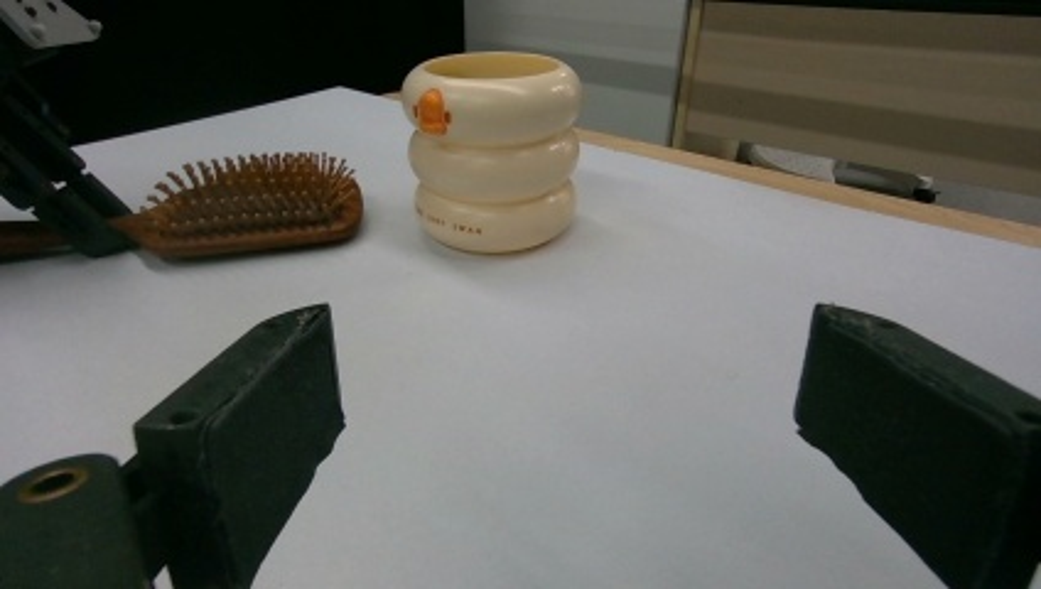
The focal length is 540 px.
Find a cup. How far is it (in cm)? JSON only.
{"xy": [492, 150], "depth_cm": 28.5}
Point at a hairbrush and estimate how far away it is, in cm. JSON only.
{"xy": [251, 204], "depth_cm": 32.5}
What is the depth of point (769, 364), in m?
0.238
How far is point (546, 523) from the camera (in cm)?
17.5
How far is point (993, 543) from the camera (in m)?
0.064
